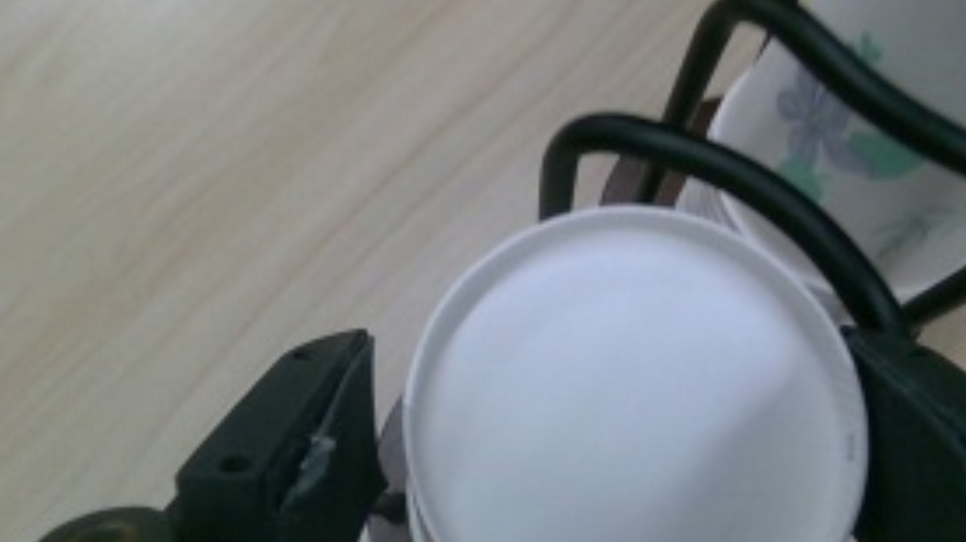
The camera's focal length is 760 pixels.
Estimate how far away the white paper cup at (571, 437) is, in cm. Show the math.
True size ≈ 5.0 cm
Endpoints: (404, 437), (866, 437)
Size in the image = 866 - 404 = 462 px
Depth = focal length × true size / size in the image = 760 × 5.0 / 462 = 8.2 cm
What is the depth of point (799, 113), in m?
0.150
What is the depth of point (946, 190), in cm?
14.1
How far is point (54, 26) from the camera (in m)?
0.269
